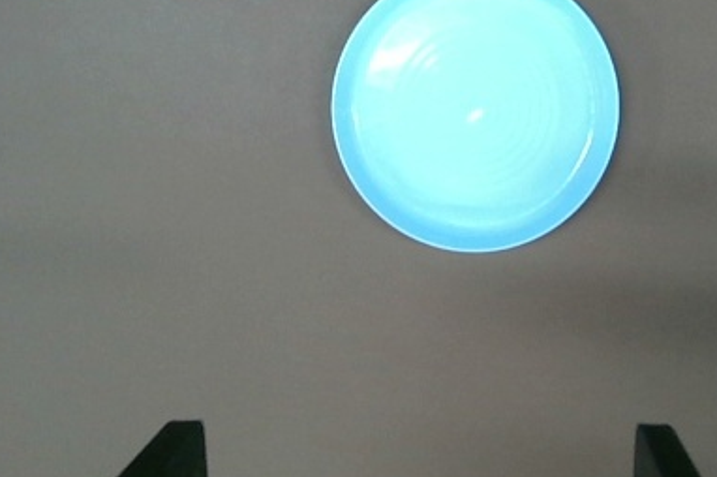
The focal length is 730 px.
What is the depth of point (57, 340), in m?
0.521
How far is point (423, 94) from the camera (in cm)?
48.2
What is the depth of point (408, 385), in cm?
51.3
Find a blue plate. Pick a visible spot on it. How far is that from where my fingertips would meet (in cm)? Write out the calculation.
Where the fingertips would meet: pixel (420, 465), depth ~ 16.4 cm
Blue plate: pixel (473, 98), depth ~ 48.1 cm
Forward = object depth - fingertip depth = 48.1 - 16.4 = 31.7 cm
Right of the fingertips ~ 1.6 cm
Down from the fingertips ~ -12.3 cm
Straight-line distance = sqrt(forward**2 + right**2 + down**2) = sqrt(31.7**2 + 1.6**2 + (-12.3)**2) = 34.0 cm
